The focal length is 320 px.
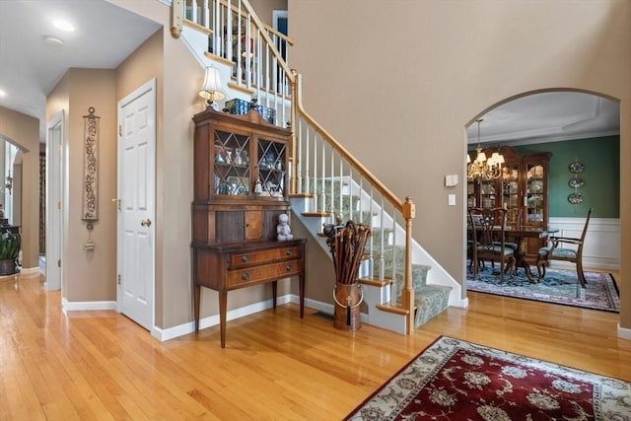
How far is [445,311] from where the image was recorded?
356cm

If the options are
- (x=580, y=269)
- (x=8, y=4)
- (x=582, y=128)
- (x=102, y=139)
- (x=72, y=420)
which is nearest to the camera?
(x=72, y=420)

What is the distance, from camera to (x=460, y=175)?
12.1 ft

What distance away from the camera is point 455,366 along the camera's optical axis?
90.0 inches

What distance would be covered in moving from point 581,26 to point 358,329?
3.56 meters

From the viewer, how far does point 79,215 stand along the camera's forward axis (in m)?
3.48

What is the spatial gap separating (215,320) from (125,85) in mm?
2553

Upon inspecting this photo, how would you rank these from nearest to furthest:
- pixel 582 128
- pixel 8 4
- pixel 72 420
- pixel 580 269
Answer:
pixel 72 420, pixel 8 4, pixel 580 269, pixel 582 128

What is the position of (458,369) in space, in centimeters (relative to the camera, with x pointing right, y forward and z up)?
(100, 224, -111)

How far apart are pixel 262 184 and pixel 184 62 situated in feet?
4.17

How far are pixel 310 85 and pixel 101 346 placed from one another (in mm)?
4334

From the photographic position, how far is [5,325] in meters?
3.00

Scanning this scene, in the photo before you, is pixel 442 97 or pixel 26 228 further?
pixel 26 228

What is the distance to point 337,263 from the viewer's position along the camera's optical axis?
9.84ft

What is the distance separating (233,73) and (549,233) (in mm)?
5091

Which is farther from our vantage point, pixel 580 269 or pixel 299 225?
pixel 580 269

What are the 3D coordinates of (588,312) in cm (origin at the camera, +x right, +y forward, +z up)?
(296, 349, -110)

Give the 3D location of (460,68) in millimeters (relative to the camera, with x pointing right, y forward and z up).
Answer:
(1688, 3729, 1648)

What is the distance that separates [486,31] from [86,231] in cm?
492

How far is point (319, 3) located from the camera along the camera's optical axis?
5.03m

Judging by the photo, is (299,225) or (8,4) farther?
(299,225)

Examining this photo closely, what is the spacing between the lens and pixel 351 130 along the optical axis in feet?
15.2

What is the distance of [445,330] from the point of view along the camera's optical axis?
2.98 meters
